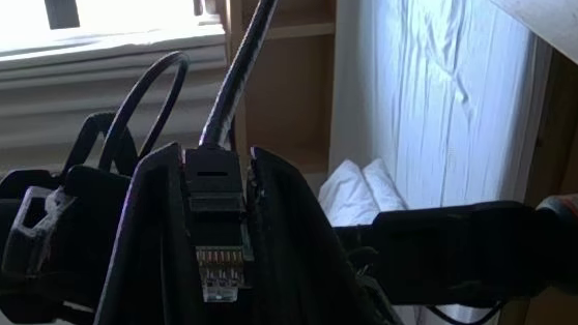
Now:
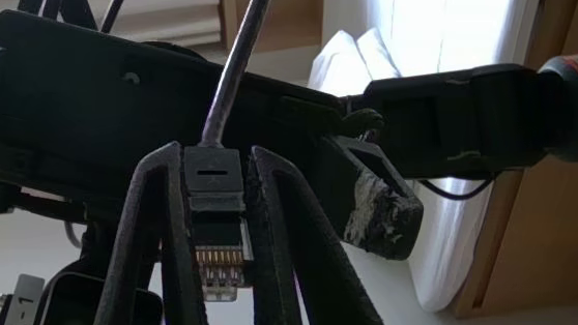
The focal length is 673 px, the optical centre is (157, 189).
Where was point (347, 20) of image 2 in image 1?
[353, 150]
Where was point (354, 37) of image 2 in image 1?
[360, 167]
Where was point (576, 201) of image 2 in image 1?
out of view
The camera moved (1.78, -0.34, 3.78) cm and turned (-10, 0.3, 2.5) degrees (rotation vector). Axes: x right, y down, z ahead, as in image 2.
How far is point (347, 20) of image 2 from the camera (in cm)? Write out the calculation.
In image 1: (353, 150)
Lens distortion: small
Corrected for the turn = (353, 150) rotated by (10, -0.3, -2.5) degrees = (350, 21)
Disparity in x = 350 - 347 = 3 px, too small to triangulate
Estimated depth ~ 212.1 cm
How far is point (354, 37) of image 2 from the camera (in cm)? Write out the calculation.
In image 1: (360, 167)
Lens distortion: small
Corrected for the turn = (360, 167) rotated by (10, -0.3, -2.5) degrees = (357, 39)
Disparity in x = 357 - 354 = 3 px, too small to triangulate
Estimated depth ~ 205.7 cm
